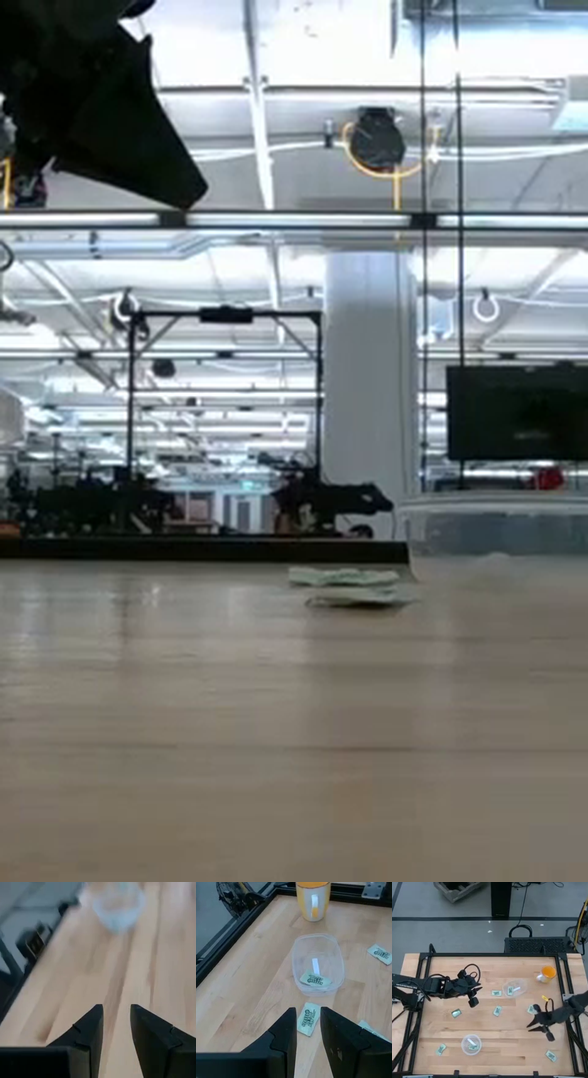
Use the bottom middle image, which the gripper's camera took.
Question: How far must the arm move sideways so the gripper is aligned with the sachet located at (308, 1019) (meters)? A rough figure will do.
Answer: About 0.02 meters to the right, I think.

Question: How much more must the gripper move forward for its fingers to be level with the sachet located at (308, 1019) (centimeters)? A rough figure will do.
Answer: 18 centimeters ahead.

